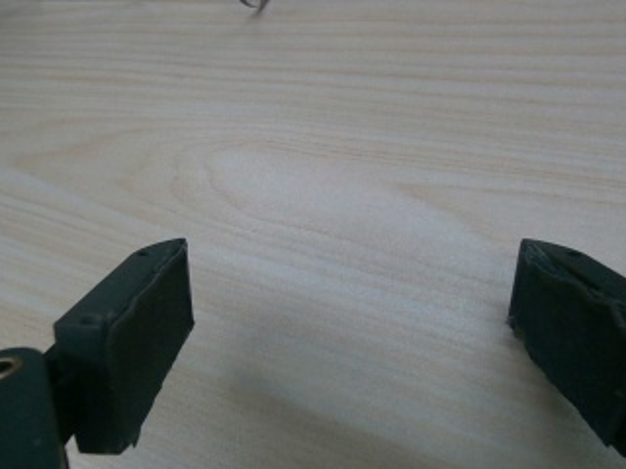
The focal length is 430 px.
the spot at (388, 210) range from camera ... 13.0 centimeters
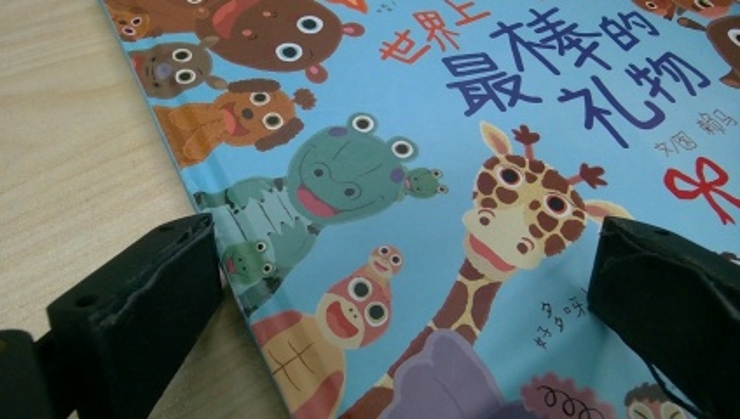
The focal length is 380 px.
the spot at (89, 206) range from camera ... 10.3 centimeters
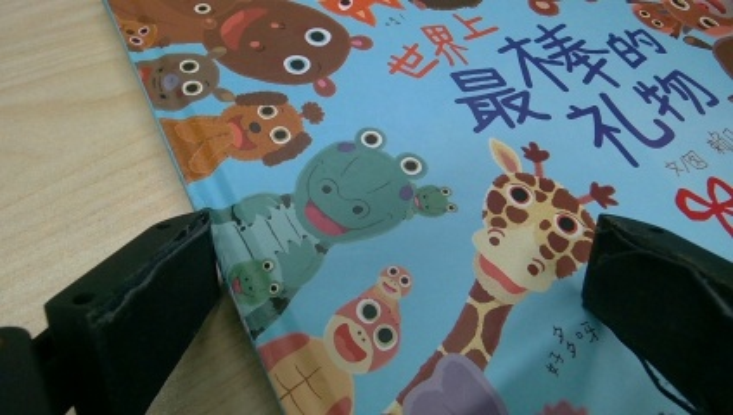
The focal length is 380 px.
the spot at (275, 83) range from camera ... 11.1 centimeters
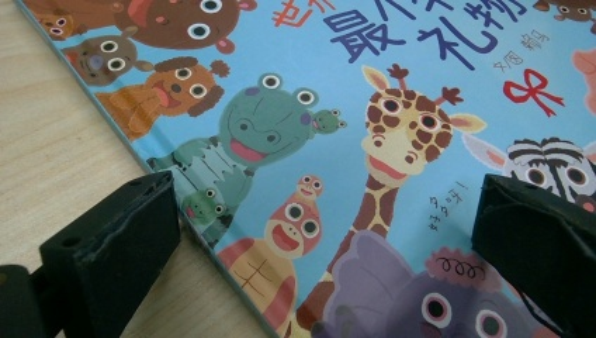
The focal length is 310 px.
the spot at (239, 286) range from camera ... 7.6 centimeters
